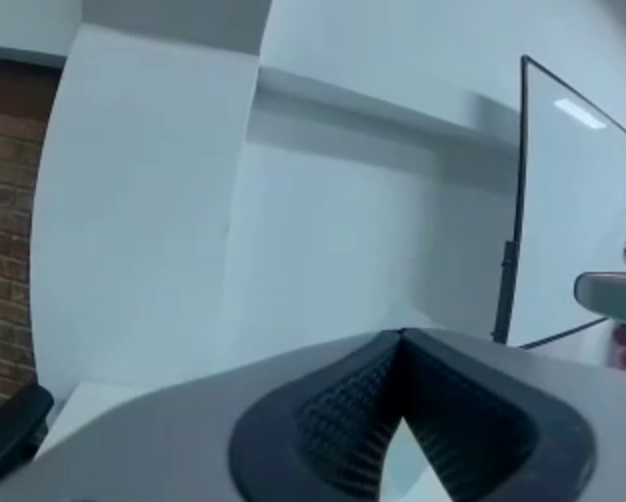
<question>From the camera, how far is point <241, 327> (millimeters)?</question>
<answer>861 mm.</answer>
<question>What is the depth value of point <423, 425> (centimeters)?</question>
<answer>It's about 9.9 cm away.</answer>
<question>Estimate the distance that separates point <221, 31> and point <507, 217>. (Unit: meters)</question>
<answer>Straight line: 1.170 m.</answer>
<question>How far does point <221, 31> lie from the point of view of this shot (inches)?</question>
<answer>Maybe 20.8 in.</answer>
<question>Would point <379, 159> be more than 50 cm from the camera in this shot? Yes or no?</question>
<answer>Yes.</answer>
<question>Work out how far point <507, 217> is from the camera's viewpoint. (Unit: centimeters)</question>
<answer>About 105.2 cm.</answer>
